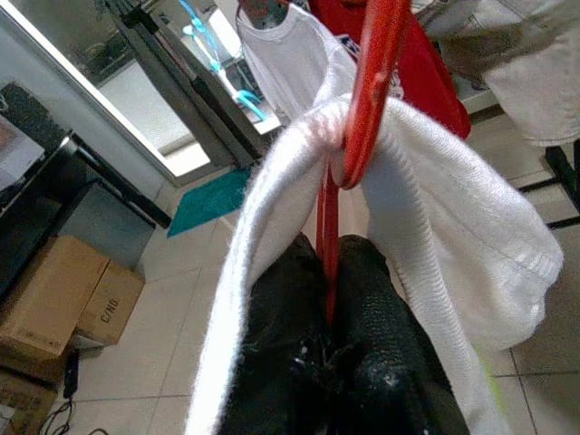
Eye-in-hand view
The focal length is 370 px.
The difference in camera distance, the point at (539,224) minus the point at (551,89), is -20 inches.
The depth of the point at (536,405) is 30 inches.
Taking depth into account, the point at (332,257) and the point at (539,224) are 3 inches apart.
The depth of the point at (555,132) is 25 inches.
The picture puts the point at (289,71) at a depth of 28 inches.
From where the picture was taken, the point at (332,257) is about 3 inches away.
